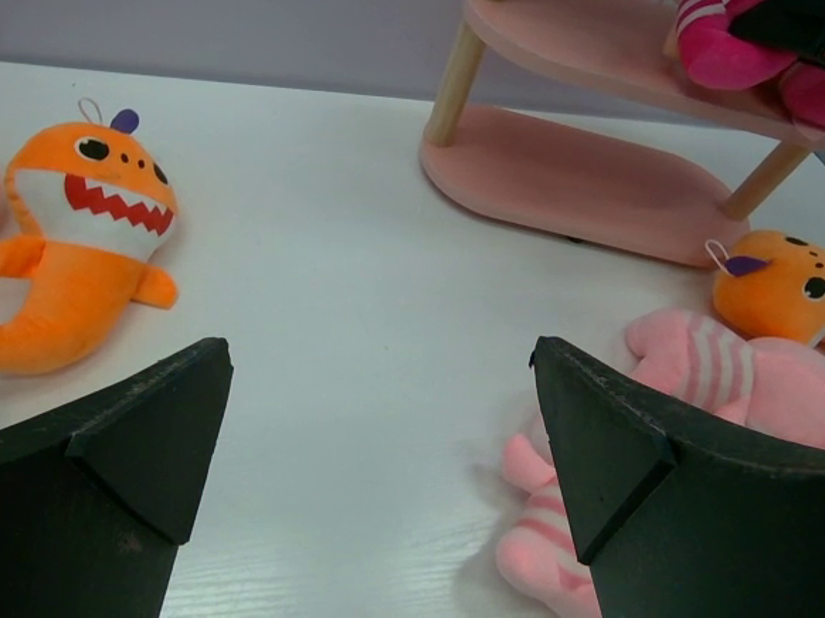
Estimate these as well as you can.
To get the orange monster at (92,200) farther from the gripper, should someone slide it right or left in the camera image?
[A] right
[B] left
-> B
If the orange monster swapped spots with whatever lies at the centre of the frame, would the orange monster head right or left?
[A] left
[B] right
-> B
